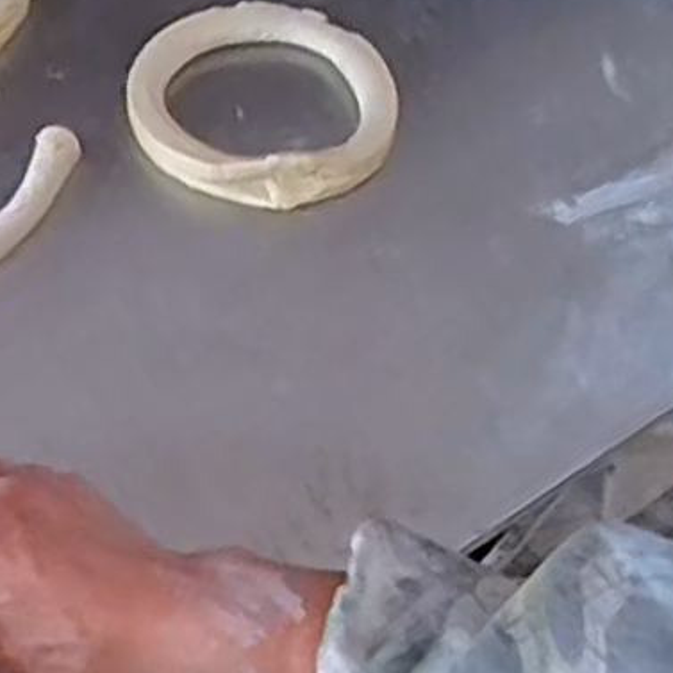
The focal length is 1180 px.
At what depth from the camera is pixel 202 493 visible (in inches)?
22.01

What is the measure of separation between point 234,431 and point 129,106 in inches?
8.89

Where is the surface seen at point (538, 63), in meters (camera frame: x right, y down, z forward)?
(0.130, -0.177, 0.762)

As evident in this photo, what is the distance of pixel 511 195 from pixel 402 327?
0.127m

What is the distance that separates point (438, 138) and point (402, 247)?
9.7 centimetres

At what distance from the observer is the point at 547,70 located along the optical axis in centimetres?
75.9

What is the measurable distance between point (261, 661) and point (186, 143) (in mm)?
328

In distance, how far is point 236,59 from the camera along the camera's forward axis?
0.731 meters

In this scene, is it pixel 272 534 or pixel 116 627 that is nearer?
pixel 116 627

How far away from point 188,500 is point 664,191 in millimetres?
344

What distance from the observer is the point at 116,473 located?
0.568 m

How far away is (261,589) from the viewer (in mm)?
449

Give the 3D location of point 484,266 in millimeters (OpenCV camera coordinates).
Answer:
(81, -39, 655)

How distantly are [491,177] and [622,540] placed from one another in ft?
0.999

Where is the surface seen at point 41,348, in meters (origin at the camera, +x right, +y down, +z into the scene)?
(-0.153, 0.006, 0.609)

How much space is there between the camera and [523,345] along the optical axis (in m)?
0.621

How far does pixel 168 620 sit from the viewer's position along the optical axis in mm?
440

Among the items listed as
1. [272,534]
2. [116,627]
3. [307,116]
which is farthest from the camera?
[307,116]

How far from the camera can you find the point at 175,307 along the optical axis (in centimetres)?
62.3

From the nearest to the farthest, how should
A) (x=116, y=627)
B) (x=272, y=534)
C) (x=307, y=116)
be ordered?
(x=116, y=627), (x=272, y=534), (x=307, y=116)

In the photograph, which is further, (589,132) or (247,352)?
(589,132)

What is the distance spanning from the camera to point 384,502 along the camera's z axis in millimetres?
565

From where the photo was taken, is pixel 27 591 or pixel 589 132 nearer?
pixel 27 591
